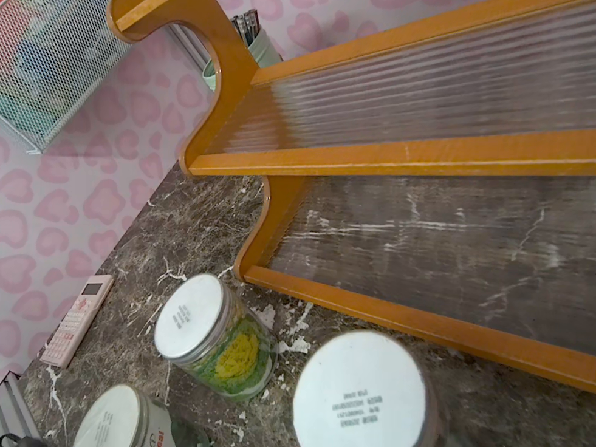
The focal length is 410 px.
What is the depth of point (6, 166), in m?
0.75
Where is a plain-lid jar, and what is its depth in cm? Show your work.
Location: (369, 412)
Opposite edges: (294, 427), (446, 428)
Apparent size = √((446 - 294)² + (428 - 427)²) = 152 px
Actual size ≈ 8.7 cm
Depth = focal length × actual size / apparent size = 410 × 8.7 / 152 = 23.5 cm
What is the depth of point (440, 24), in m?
0.31
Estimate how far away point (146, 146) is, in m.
0.90
